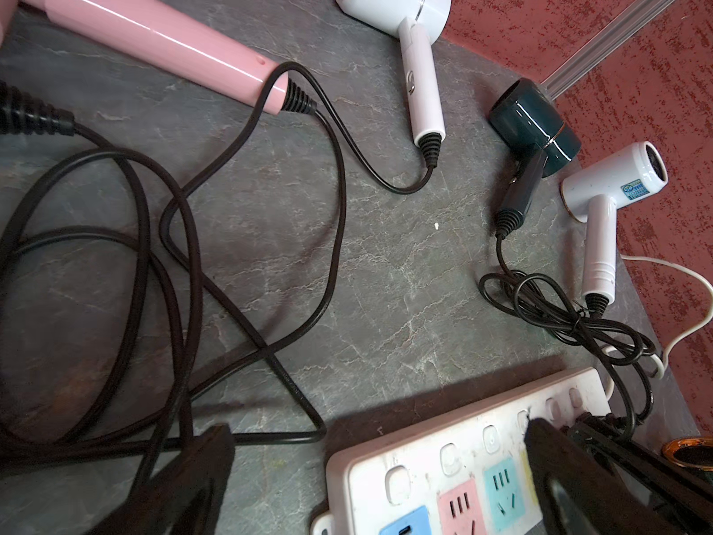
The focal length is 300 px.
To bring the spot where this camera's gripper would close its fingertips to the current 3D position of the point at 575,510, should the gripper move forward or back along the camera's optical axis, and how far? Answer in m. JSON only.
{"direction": "back", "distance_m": 0.022}

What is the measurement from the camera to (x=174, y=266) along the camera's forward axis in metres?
0.179

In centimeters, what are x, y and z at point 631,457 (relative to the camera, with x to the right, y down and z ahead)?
(19.3, 12.5, 19.7)

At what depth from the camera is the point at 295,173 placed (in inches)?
9.33

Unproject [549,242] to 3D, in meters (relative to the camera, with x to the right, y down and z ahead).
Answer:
(0.269, -0.033, 0.398)

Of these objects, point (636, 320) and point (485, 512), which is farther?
point (636, 320)

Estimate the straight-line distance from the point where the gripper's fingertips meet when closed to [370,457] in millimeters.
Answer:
87

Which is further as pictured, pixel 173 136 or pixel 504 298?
pixel 504 298

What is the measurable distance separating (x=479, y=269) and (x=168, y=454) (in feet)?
0.919

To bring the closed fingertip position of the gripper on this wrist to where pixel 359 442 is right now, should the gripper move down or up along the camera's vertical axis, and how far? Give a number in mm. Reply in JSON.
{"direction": "down", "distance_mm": 56}

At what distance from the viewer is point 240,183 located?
0.213 meters

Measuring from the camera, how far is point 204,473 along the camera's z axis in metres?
0.084

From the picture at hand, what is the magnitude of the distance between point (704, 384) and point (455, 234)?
57.4cm

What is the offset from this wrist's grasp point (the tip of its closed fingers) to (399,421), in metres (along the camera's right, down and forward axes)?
(0.024, 0.052, 0.117)

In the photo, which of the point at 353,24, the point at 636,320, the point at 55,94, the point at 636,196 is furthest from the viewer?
the point at 636,320

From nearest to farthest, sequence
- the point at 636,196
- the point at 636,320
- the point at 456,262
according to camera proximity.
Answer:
1. the point at 456,262
2. the point at 636,196
3. the point at 636,320

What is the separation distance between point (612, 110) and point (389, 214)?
600 millimetres

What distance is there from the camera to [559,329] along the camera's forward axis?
0.277m

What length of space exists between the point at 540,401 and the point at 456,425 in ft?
0.319

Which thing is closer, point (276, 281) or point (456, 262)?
point (276, 281)

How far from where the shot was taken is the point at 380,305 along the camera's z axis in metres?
0.235

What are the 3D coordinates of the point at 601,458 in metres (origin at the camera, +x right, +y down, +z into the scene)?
(0.188, 0.137, 0.216)

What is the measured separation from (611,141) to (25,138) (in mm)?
796

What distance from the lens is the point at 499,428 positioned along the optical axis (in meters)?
0.213

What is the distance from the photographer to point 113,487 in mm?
140

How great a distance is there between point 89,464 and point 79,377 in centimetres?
3.6

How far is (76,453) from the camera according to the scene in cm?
13.3
